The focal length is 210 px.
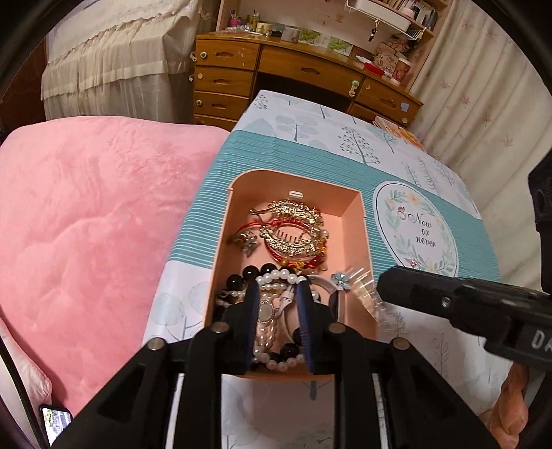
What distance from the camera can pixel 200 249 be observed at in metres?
0.194

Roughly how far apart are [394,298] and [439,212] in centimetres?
35.2

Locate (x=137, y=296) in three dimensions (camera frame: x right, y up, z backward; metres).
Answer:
(-0.209, -0.095, -0.264)

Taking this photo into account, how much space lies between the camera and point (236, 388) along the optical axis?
13.6 cm

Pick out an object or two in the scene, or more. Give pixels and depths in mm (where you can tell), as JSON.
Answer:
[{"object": "pink plush blanket", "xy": [86, 207]}, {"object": "small pale-blue flower ornament", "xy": [340, 282], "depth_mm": 189}]

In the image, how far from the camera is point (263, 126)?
0.324m

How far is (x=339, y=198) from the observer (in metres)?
0.219

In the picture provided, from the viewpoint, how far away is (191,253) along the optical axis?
0.189 metres

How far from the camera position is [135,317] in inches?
9.76

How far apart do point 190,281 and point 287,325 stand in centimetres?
9.3

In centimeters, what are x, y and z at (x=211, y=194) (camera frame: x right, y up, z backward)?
(-7.1, 4.5, -22.9)

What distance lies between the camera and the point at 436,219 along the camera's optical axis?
0.306 meters

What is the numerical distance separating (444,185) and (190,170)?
59.9 cm

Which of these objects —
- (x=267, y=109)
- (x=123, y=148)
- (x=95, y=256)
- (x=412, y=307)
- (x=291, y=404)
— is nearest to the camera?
(x=412, y=307)

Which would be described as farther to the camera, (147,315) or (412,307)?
(147,315)

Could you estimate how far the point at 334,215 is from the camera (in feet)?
0.799

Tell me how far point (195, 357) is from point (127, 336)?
0.904ft

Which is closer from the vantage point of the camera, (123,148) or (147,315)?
(147,315)
